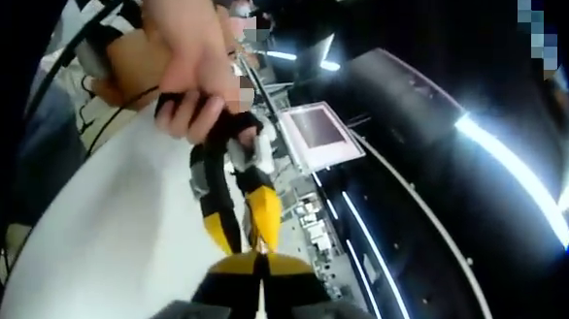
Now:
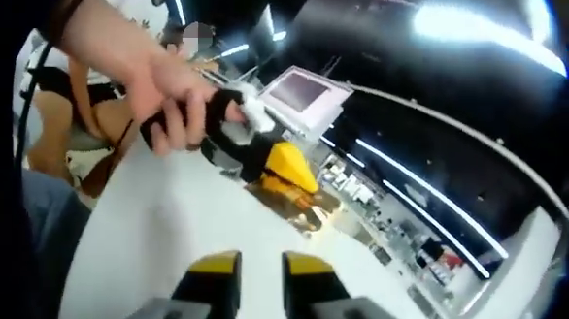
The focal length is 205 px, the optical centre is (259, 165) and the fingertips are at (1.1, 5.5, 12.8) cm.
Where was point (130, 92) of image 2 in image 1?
[171, 62]
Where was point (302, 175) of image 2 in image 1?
[270, 227]
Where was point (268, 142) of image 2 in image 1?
[258, 181]
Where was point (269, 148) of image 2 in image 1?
[256, 186]
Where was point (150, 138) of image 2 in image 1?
[159, 108]
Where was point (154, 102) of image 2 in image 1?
[184, 84]
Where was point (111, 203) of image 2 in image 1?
[103, 157]
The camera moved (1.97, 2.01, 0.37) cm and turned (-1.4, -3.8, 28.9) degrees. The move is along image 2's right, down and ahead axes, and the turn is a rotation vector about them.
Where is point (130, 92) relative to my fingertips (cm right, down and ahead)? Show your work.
Match in image 1: (171, 62)
Lens distortion: too large to triangulate
Depth ≈ 18.3 cm
Right of the camera ≈ -14.2 cm
Down from the camera ≈ -8.1 cm
From the fingertips = (right, down, depth) - fingertips = (-14.2, -8.1, 18.3) - (1.1, 5.5, 12.8) = (-15.3, -13.6, 5.5) cm
Is that point where the fingertips would close? no
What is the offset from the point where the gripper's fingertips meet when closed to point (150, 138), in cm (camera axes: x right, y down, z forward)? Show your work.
Match in image 1: (159, 108)
Lens distortion: too large to triangulate
Depth ≈ 19.8 cm
Right of the camera ≈ -11.9 cm
Down from the camera ≈ -2.9 cm
From the fingertips = (right, down, depth) - fingertips = (-11.9, -2.9, 19.8) - (1.1, 5.5, 12.8) = (-13.0, -8.4, 7.0) cm
Is that point where the fingertips would close? no
